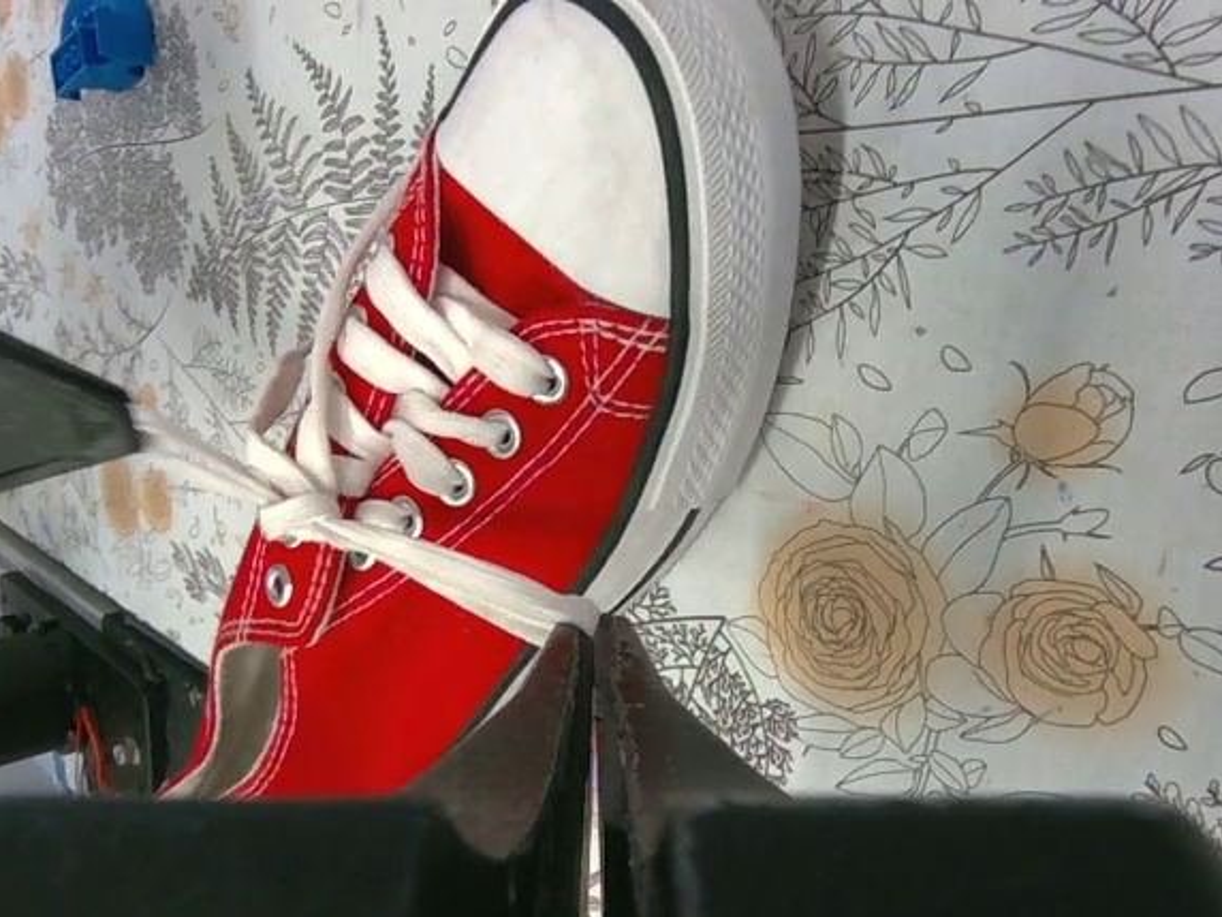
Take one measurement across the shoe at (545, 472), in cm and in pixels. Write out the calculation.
True span ≈ 9.1 cm
Edge pixels: (338, 287), (660, 575)
Span in the image = sqrt((660 - 338)^2 + (575 - 287)^2) = 432 px
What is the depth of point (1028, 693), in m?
0.163
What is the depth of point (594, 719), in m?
0.106
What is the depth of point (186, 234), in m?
0.342
